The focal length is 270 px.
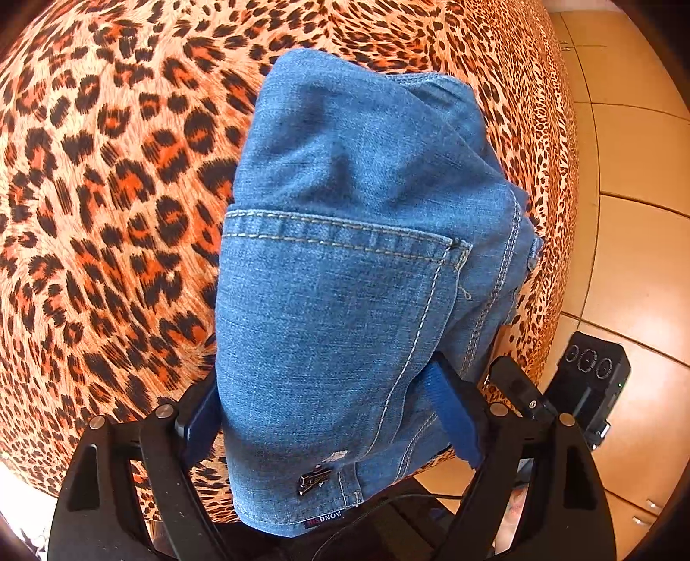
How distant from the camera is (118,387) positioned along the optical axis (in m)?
0.09

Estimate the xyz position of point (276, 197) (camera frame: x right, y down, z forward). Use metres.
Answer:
(-0.018, -0.026, 0.076)

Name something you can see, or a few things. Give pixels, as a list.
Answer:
- leopard-print bed (108, 194)

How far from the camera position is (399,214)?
91 millimetres

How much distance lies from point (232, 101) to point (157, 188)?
4.6cm

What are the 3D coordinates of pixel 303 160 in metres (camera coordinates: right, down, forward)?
(-0.010, -0.039, 0.077)

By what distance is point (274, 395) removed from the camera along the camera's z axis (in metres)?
0.09

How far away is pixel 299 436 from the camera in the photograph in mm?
94

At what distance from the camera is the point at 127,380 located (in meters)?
0.09

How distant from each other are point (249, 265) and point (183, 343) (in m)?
0.06

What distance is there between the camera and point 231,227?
0.249 ft

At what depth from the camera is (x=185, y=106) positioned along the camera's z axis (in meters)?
0.07

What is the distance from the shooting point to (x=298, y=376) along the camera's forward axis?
87 mm

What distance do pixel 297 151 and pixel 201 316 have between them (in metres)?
0.07
